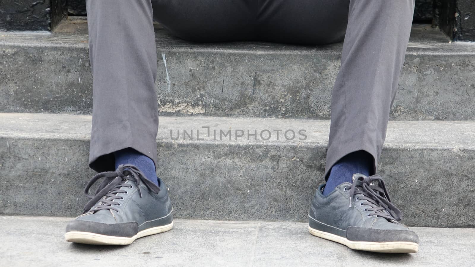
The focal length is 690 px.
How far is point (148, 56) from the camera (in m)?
1.508
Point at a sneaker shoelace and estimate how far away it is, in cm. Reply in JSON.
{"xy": [115, 187], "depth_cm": 144.2}
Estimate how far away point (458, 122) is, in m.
1.809
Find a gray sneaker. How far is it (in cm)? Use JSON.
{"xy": [122, 209], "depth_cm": 140.1}
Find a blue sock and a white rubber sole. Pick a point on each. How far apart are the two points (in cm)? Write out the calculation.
Blue sock: at (348, 169), depth: about 146.6 cm
White rubber sole: at (110, 238), depth: about 135.9 cm
Offset in the image plane: about 50.4 cm
Depth offset = 146.6 - 135.9 = 10.7 cm
Distance = sqrt(offset in the image plane^2 + depth offset^2) = sqrt(50.4^2 + 10.7^2) = 51.5 cm
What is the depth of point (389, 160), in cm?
158.0
